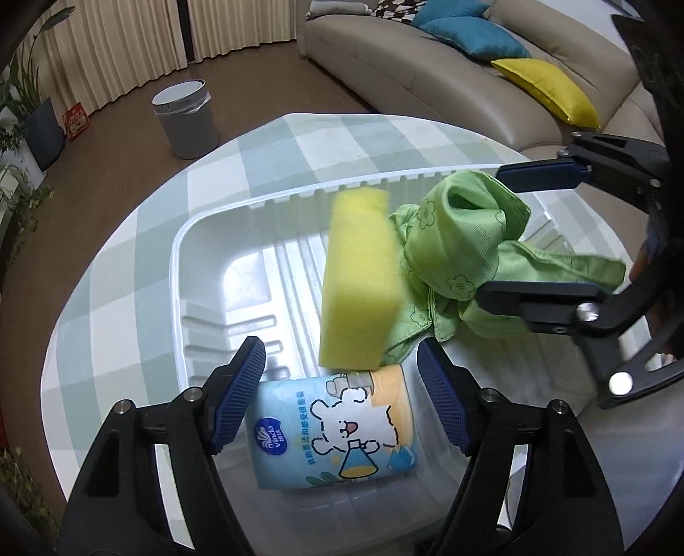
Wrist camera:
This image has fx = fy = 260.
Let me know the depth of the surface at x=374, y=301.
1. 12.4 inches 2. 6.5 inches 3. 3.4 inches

3

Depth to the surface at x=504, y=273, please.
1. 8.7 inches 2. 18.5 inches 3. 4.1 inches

3

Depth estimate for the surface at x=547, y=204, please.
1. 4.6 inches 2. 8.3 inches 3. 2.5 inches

2

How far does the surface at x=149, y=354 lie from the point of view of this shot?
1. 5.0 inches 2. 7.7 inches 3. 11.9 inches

1

